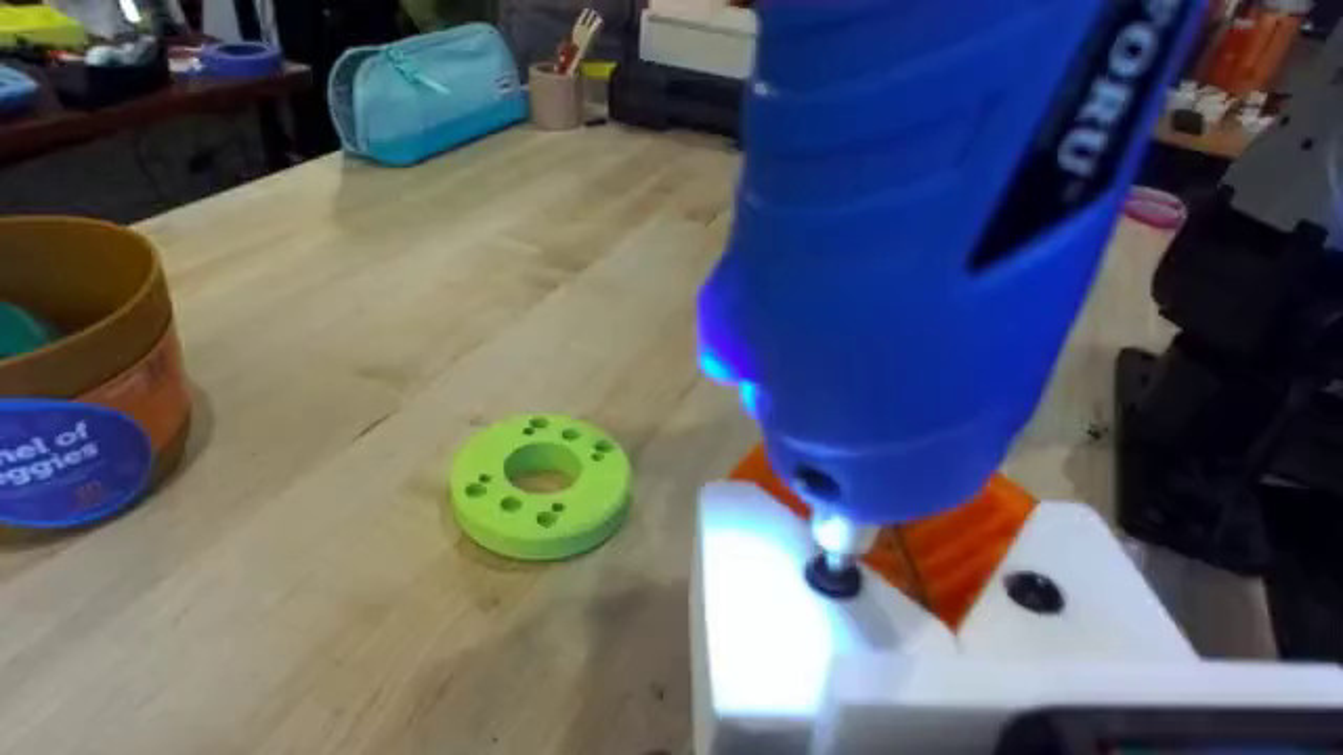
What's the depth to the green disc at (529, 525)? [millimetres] The green disc at (529, 525) sits about 350 millimetres away.
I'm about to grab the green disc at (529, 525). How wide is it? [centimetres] Something like 8.5 centimetres.
